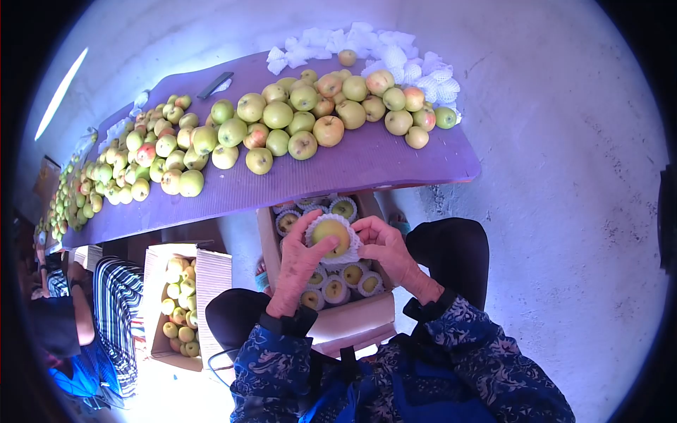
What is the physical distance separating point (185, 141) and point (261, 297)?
458 millimetres

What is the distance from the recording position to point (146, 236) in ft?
2.330

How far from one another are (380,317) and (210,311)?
430mm

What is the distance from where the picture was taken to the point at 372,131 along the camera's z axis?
511mm

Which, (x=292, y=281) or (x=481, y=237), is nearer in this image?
(x=292, y=281)

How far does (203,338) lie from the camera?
1.496ft

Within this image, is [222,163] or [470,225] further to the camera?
[222,163]

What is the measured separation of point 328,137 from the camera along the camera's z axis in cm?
45.0

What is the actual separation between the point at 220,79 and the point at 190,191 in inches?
20.37

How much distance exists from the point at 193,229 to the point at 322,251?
0.896 metres

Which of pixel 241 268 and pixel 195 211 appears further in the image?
pixel 241 268

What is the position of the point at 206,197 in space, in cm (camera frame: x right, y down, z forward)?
(-32.6, -4.9, 43.3)

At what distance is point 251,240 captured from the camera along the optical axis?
849 millimetres

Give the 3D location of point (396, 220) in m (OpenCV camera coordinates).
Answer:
(0.210, 0.007, 0.881)

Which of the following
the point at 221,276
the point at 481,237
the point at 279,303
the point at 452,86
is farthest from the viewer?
the point at 221,276

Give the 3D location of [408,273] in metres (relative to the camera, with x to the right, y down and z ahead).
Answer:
(0.095, 0.083, 0.309)

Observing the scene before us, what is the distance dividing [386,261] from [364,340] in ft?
1.809

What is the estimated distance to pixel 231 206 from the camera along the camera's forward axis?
0.426 meters

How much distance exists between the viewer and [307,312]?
0.346 m

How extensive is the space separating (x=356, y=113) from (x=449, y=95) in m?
0.288

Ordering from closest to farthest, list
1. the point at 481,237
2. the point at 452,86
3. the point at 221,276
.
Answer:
the point at 481,237
the point at 452,86
the point at 221,276

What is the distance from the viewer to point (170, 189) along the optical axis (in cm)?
39.4

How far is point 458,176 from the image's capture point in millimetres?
480
